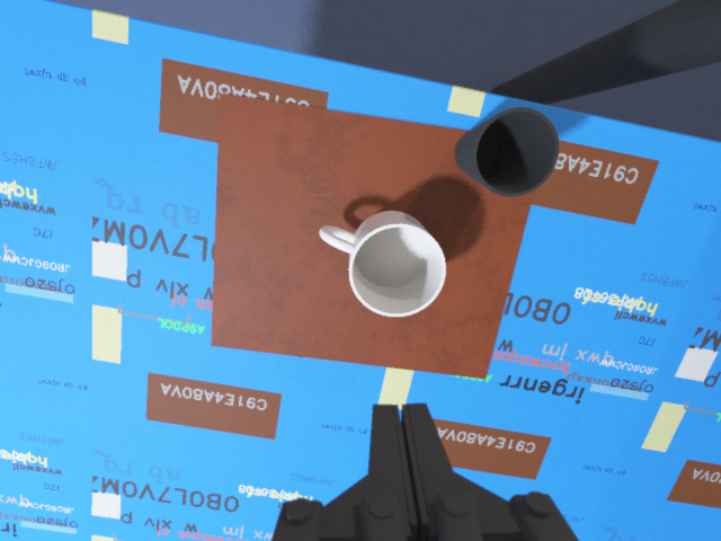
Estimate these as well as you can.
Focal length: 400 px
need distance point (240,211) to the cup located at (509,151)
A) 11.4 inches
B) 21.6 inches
A) 11.4 inches
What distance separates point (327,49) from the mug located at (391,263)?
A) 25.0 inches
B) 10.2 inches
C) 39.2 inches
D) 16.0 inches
C) 39.2 inches
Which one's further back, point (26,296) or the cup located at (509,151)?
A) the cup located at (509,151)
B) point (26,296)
B) point (26,296)
